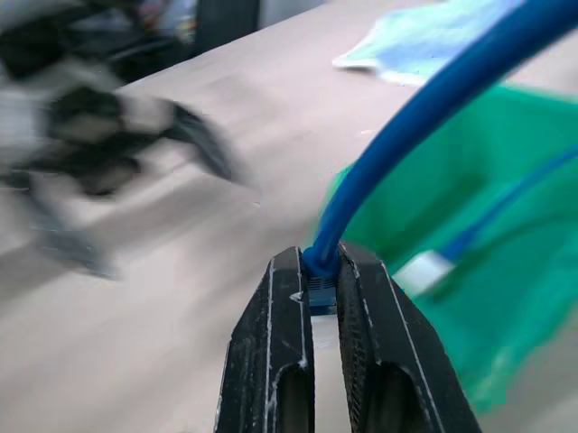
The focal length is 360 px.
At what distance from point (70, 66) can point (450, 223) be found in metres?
0.223

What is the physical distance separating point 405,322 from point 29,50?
175 mm

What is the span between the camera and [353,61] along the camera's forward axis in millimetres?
471

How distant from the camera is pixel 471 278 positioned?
19.7 centimetres

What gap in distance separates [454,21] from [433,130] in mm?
469

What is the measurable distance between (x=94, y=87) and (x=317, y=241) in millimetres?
145

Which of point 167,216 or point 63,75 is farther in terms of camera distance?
point 167,216

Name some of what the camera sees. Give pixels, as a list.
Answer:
- bin (480, 299)
- blue cable (398, 143)

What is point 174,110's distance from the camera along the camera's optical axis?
213mm

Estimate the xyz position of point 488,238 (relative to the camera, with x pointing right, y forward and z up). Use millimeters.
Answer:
(123, 213, -13)

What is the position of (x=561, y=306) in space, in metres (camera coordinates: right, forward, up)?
(0.111, 0.141, -0.036)

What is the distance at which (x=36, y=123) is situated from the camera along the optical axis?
0.163 metres

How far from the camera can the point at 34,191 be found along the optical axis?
0.180 meters

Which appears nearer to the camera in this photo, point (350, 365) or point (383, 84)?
point (350, 365)

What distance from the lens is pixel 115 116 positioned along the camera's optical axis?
176 millimetres

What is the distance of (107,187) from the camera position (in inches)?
7.45

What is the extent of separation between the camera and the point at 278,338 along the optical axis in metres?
0.061

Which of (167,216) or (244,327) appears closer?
(244,327)
